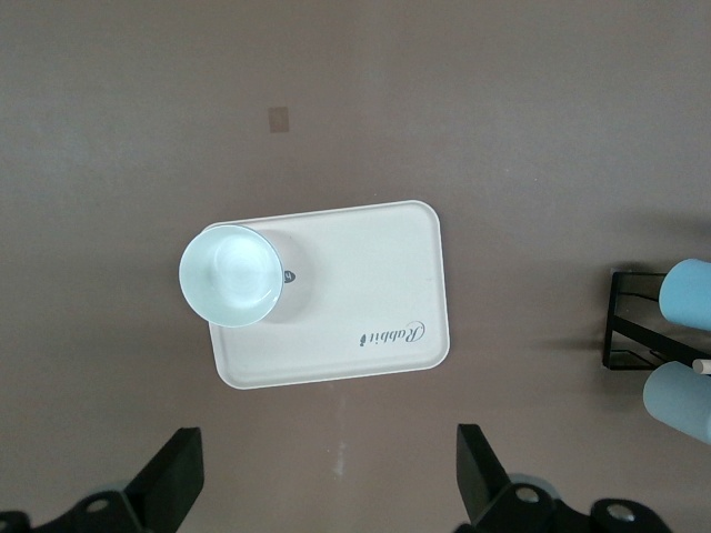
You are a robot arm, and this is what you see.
**Question:** What is the distance between the spot at <566, 48> and the spot at <667, 168>, measured point to point? I need it in inches. Return JSON.
**Answer:** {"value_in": 7.8}

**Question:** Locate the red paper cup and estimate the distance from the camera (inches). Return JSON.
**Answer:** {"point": null, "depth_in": null}

**Question:** At which pixel can you see any cup, and how far away, in inches? Return JSON.
**Answer:** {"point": [229, 275], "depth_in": 21.1}

**Question:** Distance, the spot at <277, 188> to the spot at <246, 187>? I need it in inches. Return JSON.
**Answer:** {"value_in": 1.5}

